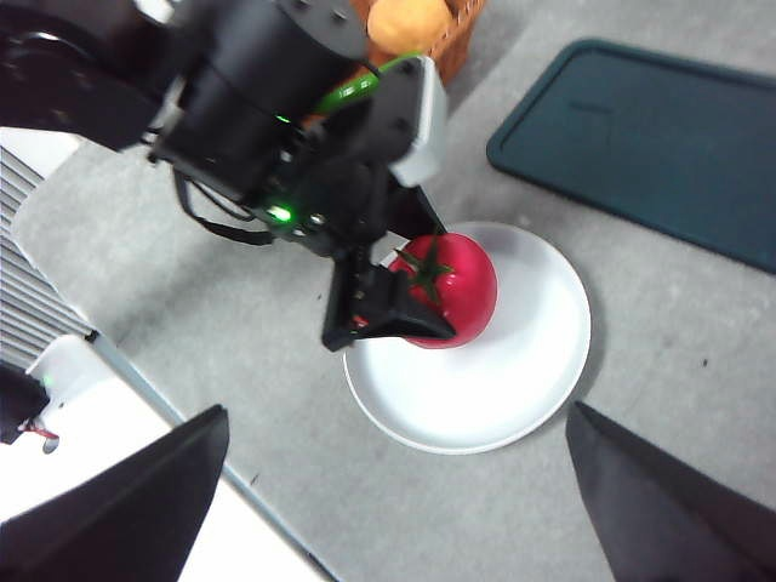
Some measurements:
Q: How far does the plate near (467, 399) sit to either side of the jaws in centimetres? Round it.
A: Should be 5 cm to the right.
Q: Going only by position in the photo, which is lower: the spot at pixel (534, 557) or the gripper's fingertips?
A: In the photo, the spot at pixel (534, 557) appears lower than the gripper's fingertips.
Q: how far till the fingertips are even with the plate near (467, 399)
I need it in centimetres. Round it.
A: Something like 23 cm.
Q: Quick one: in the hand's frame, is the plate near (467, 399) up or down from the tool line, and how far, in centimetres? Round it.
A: The gripper's vertical error to the plate near (467, 399), expressed in its own frame, is 14 cm down.
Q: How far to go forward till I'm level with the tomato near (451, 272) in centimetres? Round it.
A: 22 cm or so.
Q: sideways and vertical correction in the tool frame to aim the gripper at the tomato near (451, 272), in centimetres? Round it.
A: It's 3 cm to the right and 4 cm down in the gripper's frame.
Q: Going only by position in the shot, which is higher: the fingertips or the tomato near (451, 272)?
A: In the shot, the tomato near (451, 272) appears higher than the fingertips.
